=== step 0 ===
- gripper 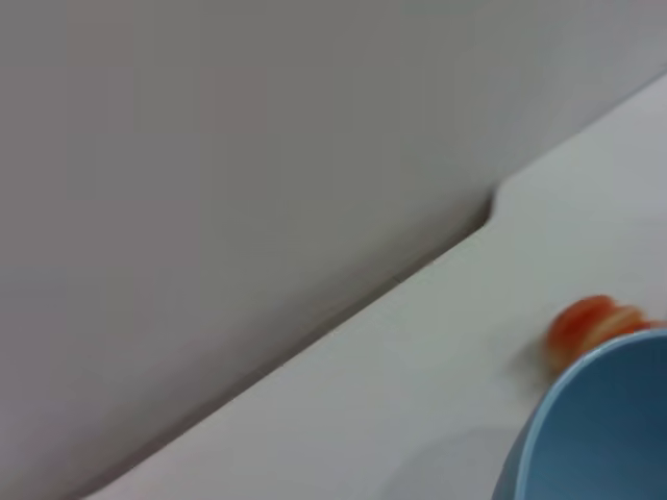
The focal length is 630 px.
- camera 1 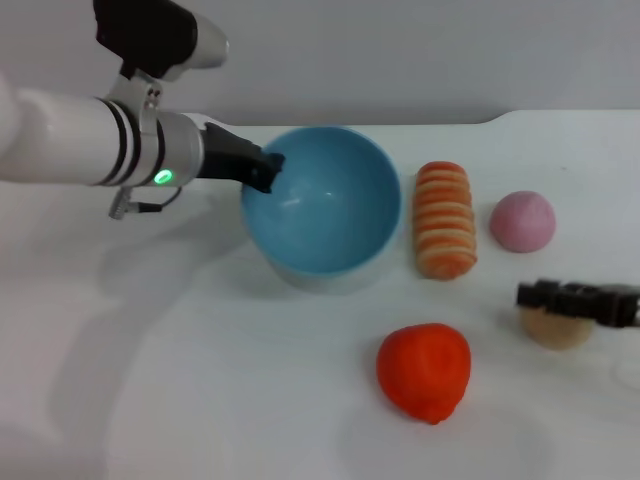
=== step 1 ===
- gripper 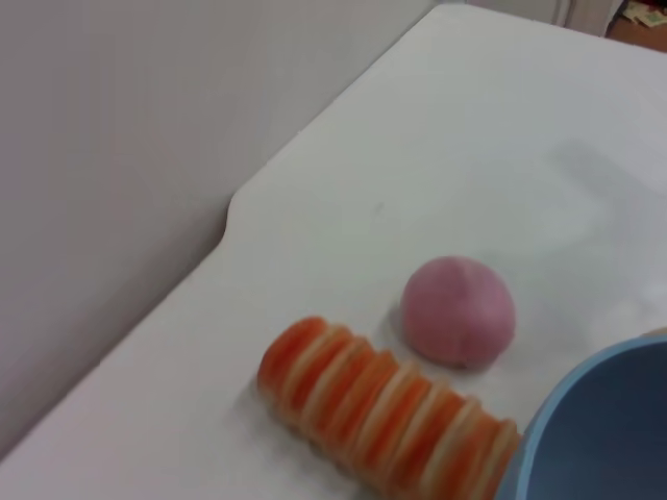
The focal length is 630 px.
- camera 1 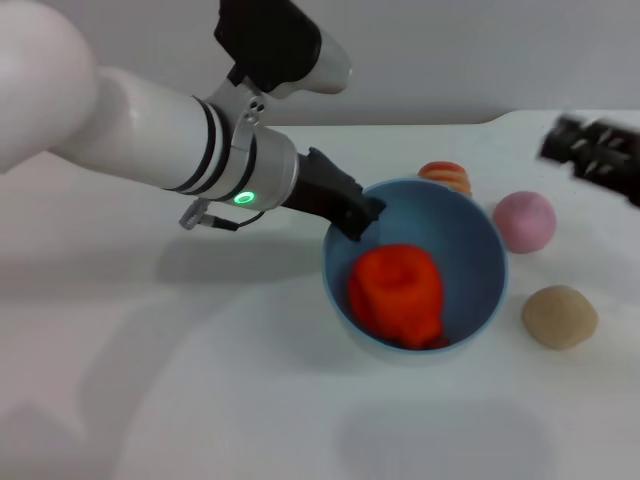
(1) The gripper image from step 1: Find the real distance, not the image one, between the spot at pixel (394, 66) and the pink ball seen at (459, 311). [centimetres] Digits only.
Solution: 33.6
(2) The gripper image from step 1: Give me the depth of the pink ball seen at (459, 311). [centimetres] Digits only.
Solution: 33.9
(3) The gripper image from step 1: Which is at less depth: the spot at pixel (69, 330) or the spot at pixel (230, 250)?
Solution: spot at pixel (69, 330)
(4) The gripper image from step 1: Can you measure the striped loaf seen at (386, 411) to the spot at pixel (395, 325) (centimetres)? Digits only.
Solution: 9.1
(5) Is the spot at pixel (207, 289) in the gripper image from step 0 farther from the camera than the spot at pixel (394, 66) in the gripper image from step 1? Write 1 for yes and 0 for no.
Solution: 0
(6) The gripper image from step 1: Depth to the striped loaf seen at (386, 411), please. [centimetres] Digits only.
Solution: 30.0
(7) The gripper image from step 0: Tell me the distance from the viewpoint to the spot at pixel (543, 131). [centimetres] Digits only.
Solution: 49.2
